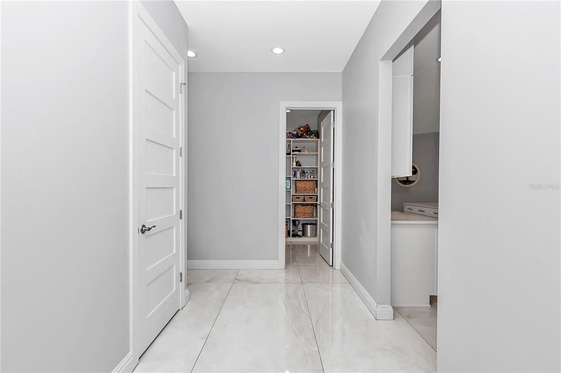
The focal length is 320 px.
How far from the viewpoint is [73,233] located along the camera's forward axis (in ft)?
4.51

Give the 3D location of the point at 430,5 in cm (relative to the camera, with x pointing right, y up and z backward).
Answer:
(85, 103, -182)

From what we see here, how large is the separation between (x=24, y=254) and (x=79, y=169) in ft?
1.40

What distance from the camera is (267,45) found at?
3.49 metres

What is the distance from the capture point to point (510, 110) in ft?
3.86

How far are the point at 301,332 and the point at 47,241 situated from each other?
5.98ft

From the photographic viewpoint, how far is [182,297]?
9.36 ft

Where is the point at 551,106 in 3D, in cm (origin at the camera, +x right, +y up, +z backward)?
(85, 25, -101)

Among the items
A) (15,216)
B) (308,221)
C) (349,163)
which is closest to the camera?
(15,216)

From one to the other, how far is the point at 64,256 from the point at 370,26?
2972 mm

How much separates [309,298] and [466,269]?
1.94 meters

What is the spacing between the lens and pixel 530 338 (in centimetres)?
108

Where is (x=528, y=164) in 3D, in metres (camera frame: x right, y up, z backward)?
(0.85, 0.08, -1.10)

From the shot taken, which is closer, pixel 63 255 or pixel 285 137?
pixel 63 255

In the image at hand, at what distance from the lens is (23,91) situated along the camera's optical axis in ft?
3.67

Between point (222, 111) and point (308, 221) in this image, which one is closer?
point (222, 111)

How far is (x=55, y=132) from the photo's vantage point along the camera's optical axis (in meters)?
1.26

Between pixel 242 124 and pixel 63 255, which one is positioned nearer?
pixel 63 255

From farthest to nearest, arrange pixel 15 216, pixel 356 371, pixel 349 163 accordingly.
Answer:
pixel 349 163 → pixel 356 371 → pixel 15 216

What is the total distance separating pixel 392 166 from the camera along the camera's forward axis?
2863mm

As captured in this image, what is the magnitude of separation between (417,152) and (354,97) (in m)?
2.34

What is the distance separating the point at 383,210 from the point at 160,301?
1913 millimetres

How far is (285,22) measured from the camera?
2992 mm
